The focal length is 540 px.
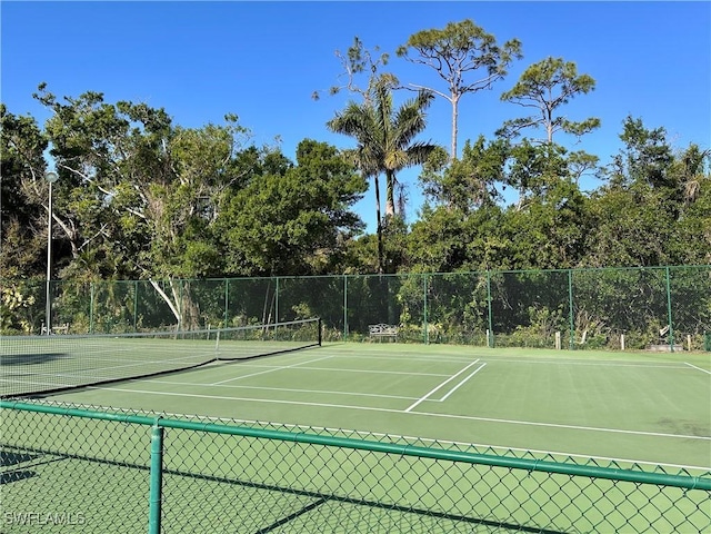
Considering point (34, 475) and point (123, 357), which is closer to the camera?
point (34, 475)

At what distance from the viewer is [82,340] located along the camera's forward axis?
75.0 feet

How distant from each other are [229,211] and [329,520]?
20.1 metres

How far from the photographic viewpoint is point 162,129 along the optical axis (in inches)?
1068

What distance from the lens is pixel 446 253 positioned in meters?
22.0

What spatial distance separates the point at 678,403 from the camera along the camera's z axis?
9.03 meters

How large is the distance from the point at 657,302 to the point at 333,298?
11972 mm

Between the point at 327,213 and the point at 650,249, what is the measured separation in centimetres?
1290

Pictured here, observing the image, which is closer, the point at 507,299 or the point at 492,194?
the point at 507,299

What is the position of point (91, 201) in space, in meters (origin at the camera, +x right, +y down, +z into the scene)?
(-13.55, -3.34, 27.80)

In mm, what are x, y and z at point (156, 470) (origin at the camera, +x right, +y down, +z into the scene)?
(-1088, 1106, 2953)

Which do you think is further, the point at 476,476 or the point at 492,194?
the point at 492,194

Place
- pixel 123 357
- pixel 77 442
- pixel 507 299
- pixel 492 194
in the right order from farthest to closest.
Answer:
pixel 492 194, pixel 507 299, pixel 123 357, pixel 77 442

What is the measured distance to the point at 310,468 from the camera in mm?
5414

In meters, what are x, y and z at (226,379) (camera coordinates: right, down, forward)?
(-2.80, 2.44, 11.70)

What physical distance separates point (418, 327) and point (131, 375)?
11.9 meters

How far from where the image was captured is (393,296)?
72.2ft

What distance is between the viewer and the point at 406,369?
13422 mm

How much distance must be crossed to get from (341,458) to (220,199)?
2071cm

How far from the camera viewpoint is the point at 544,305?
19.6 metres

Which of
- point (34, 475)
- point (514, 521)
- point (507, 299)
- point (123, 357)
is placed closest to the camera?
point (514, 521)

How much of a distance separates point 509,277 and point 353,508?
1691 centimetres

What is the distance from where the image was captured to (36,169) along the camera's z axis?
30.7 metres
